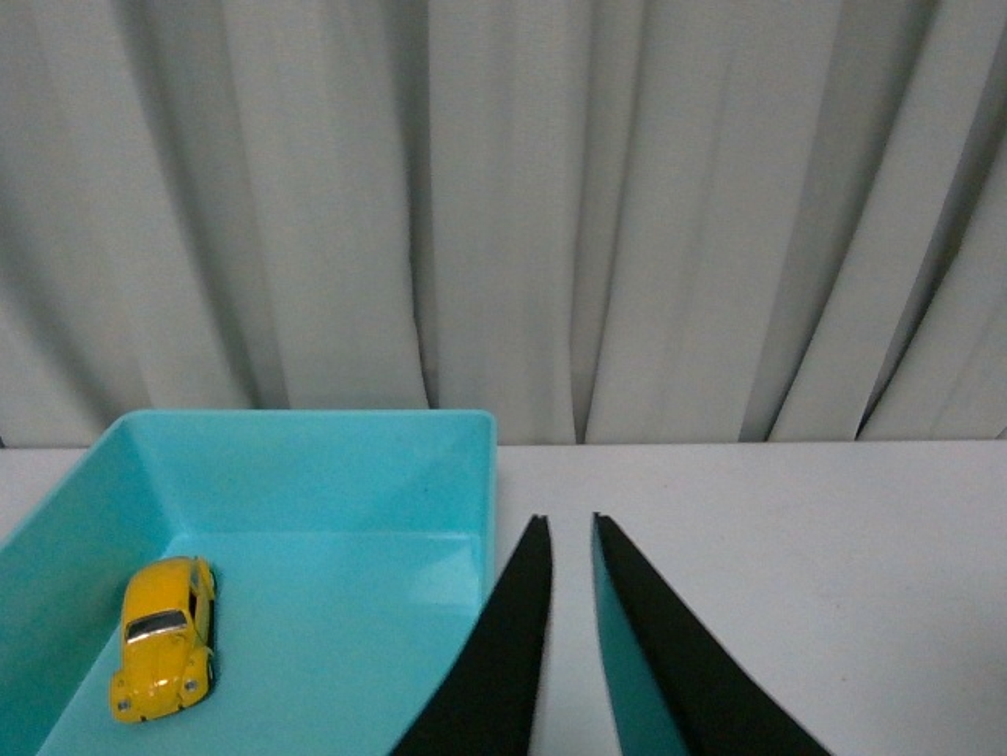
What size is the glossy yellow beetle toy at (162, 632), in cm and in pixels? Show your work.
Real size ≈ 8.9 cm
Edge pixels: (159, 718), (165, 559)
Apparent size = √((165 − 159)² + (718 − 559)²) = 159 px
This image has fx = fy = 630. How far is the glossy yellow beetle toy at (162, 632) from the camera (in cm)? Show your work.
Depth = focal length × real size ÷ apparent size = 630 × 8.9 ÷ 159 = 35.3 cm
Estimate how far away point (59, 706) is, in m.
0.331
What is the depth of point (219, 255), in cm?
45.7
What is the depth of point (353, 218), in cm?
41.8
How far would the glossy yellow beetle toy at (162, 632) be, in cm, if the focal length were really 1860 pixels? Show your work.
Depth = focal length × real size ÷ apparent size = 1860 × 8.9 ÷ 159 = 104.1 cm
